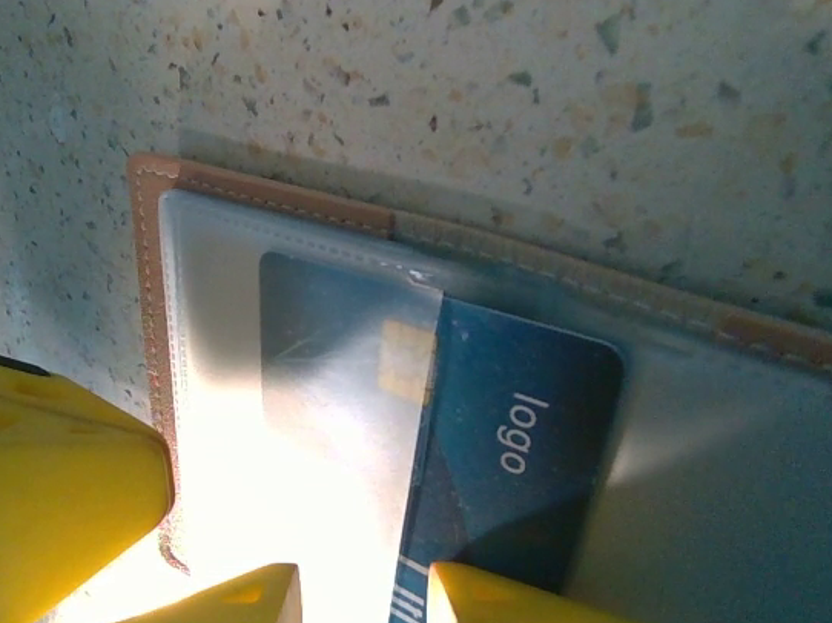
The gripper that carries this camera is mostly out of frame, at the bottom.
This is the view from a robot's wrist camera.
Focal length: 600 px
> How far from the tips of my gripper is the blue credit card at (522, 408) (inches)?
1.6
